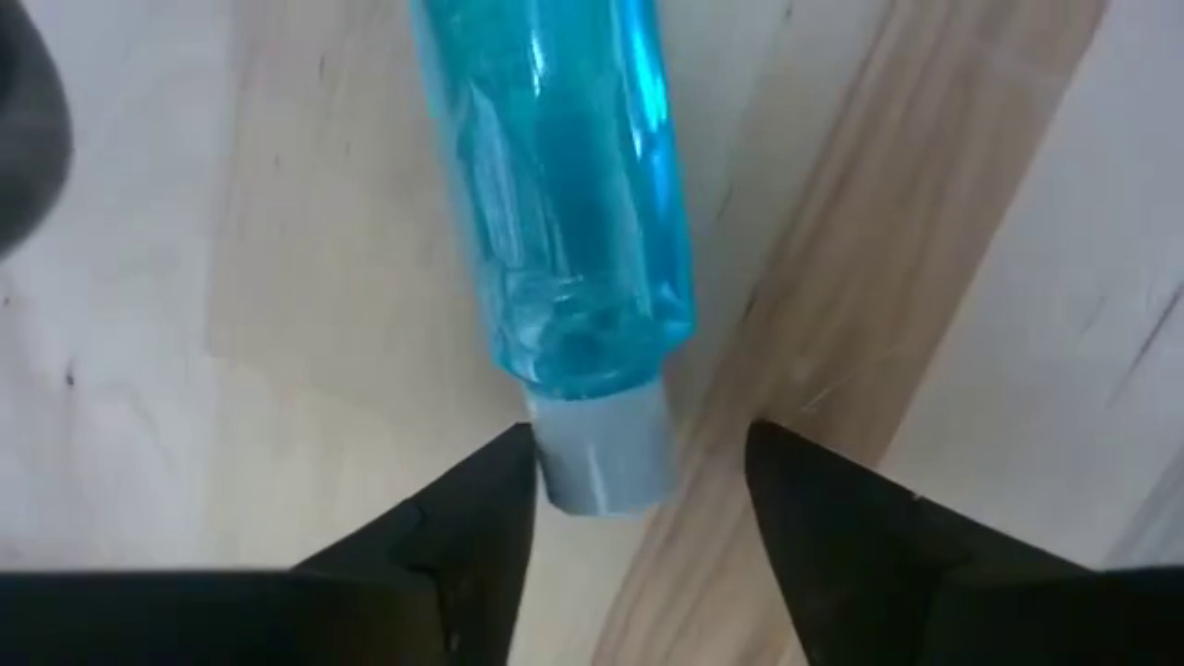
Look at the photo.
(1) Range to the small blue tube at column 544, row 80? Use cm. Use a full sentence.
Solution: The distance between the lens and the small blue tube at column 544, row 80 is 7.3 centimeters.
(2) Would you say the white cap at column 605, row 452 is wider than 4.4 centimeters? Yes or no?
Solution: no
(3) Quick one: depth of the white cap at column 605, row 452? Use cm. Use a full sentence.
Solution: The camera is separated from the white cap at column 605, row 452 by 8.8 centimeters.
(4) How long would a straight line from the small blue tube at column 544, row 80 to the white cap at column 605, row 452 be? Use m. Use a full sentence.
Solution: From the small blue tube at column 544, row 80 to the white cap at column 605, row 452 it is 0.051 meters.
